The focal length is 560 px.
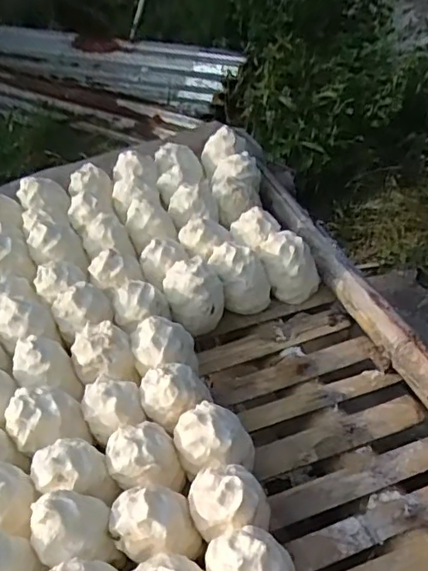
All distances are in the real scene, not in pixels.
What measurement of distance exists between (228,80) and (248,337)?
203.5 centimetres

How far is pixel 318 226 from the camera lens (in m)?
0.999

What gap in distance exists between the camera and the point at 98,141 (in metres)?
2.814

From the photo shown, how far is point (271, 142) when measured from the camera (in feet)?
8.045

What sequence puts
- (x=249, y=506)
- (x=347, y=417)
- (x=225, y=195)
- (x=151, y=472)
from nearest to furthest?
(x=249, y=506)
(x=151, y=472)
(x=347, y=417)
(x=225, y=195)

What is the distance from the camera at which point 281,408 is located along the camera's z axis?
74.9cm

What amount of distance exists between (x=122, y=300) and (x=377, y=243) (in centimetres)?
167.2

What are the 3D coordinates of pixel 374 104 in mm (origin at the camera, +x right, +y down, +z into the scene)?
(668, -714, 2553)

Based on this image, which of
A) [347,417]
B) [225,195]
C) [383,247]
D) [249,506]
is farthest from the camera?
[383,247]

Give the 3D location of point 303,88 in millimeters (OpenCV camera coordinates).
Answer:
(357, -759, 2491)

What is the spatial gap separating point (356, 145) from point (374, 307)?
1730 millimetres

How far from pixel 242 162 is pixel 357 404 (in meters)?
0.497

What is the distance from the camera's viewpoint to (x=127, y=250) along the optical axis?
918 millimetres

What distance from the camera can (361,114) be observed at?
2.503m

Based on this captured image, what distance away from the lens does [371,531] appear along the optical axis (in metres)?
0.597

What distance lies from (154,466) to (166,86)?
251.2 cm

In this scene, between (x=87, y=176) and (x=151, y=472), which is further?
(x=87, y=176)

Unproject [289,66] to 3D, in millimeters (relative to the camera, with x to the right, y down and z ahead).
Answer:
(305, -848, 2520)

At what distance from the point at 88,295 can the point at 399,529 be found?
501 mm

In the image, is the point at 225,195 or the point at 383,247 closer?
the point at 225,195

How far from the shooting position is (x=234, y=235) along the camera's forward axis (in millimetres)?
918

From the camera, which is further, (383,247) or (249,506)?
(383,247)

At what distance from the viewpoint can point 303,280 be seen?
89.0cm
